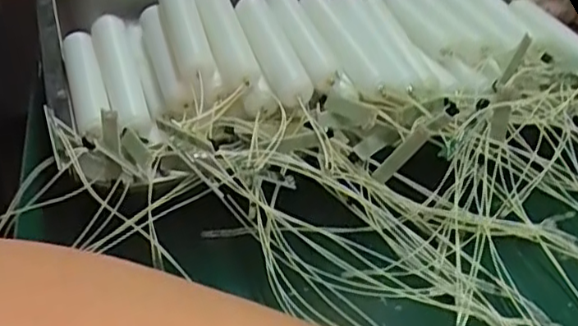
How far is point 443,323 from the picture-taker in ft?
0.96

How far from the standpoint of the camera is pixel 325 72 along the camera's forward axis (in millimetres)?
334

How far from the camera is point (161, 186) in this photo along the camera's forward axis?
0.30 metres

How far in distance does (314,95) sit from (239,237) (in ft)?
0.28

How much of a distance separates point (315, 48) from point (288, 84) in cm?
5.0

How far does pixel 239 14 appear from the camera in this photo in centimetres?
37.8

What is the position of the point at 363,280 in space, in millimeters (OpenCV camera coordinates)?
(36, 57, 313)

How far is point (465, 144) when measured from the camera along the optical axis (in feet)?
1.09

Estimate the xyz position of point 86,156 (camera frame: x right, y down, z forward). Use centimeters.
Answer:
(-9.8, -0.3, 30.9)

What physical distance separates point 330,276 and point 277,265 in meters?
0.03

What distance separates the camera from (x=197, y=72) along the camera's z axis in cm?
32.1

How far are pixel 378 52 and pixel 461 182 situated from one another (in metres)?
0.09

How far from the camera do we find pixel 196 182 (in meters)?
0.30

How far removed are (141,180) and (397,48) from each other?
171mm

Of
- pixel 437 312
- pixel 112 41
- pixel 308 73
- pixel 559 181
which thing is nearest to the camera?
pixel 437 312

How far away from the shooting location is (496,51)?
397 mm

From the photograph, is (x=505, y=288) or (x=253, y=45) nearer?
(x=505, y=288)

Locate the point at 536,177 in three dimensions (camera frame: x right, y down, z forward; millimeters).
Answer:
(135, 8, 351)

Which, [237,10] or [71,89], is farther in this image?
[71,89]

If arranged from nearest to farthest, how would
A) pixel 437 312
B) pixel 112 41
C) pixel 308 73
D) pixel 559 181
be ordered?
pixel 437 312 < pixel 308 73 < pixel 559 181 < pixel 112 41

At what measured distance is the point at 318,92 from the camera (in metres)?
0.33

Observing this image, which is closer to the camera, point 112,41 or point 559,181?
point 559,181

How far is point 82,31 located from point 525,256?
0.29m
